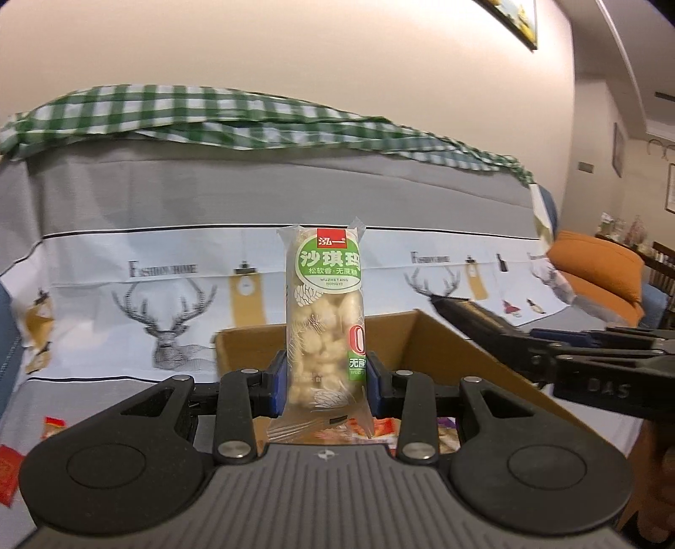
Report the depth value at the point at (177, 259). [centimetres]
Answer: 51.4 centimetres
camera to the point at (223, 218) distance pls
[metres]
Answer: 0.546 metres
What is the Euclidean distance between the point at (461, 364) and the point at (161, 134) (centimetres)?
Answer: 58.8 centimetres
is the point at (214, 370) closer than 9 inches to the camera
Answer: nope
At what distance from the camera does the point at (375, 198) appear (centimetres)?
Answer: 69.7 centimetres
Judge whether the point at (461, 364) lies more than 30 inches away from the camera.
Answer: nope
